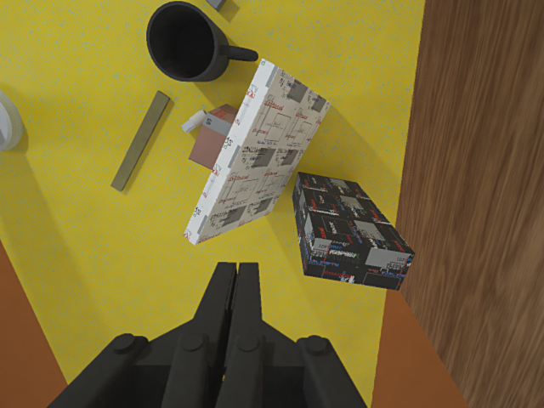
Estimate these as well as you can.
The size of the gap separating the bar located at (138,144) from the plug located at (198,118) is 2.9 cm.
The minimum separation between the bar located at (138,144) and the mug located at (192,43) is 3.6 cm.
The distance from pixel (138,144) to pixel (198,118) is 9.2 cm.
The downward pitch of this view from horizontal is 67 degrees.
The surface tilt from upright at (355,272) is 90 degrees.
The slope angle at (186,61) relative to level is 1 degree.
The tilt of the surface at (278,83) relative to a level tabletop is 63 degrees.
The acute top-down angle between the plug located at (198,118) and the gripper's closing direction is 36 degrees.
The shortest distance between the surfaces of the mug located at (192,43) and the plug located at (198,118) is 3.3 cm.
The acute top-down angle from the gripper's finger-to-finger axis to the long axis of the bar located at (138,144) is 57 degrees.
